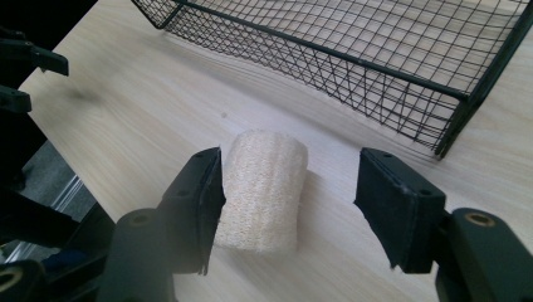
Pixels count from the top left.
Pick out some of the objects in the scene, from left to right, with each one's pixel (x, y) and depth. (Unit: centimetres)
1. beige loofah sponge: [264, 171]; 17.2 cm
2. black wire basket: [420, 69]; 22.4 cm

